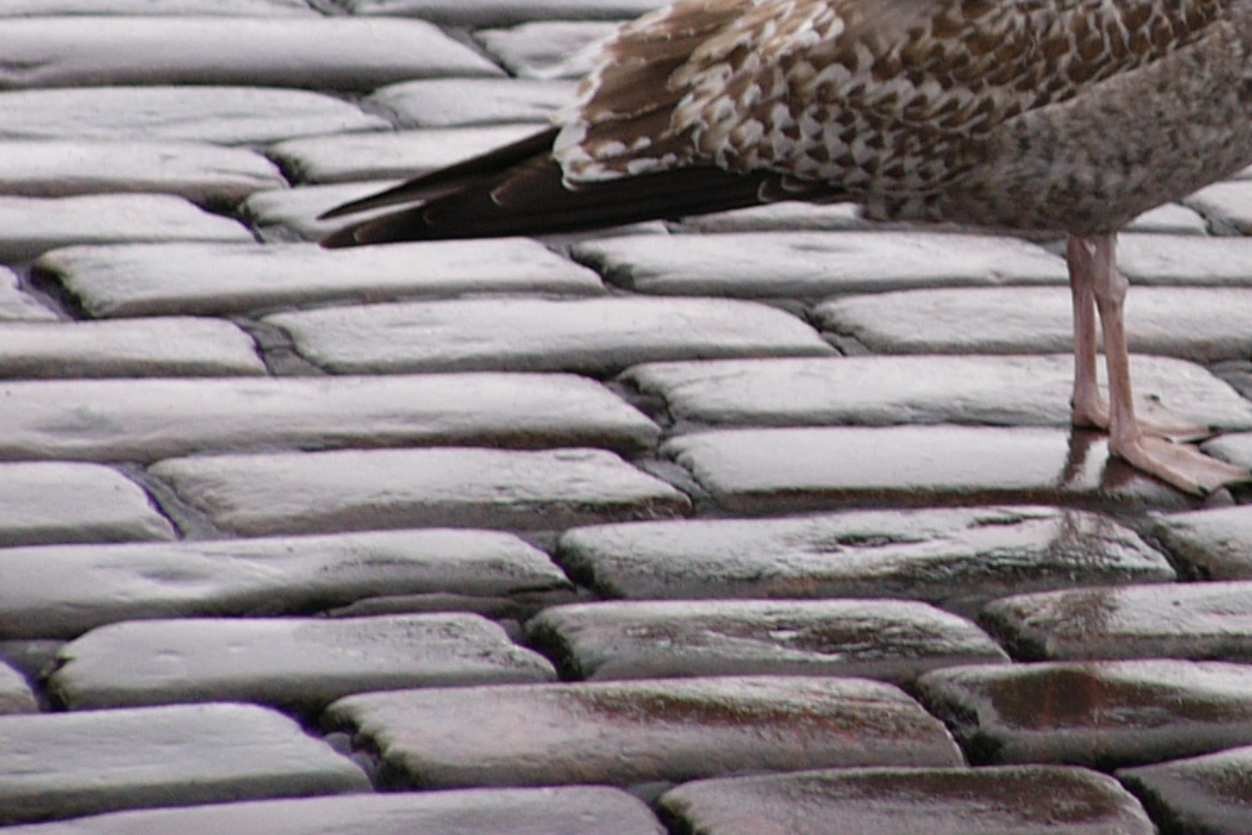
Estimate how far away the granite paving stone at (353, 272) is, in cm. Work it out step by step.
Endpoints: (59, 279), (597, 276)
Real span ≈ 23.9 cm
Span in the image = √((597 - 59)² + (279 - 276)²) = 538 px
Focal length ≈ 17440 px
Distance = focal length × real span / span in the image = 17440 × 23.9 / 538 = 774.8 cm
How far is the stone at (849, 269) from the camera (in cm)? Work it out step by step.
Endpoints: (584, 263), (1063, 263)
Real span ≈ 21.5 cm
Span in the image = 1063 - 584 = 479 px
Distance = focal length × real span / span in the image = 17440 × 21.5 / 479 = 782.8 cm
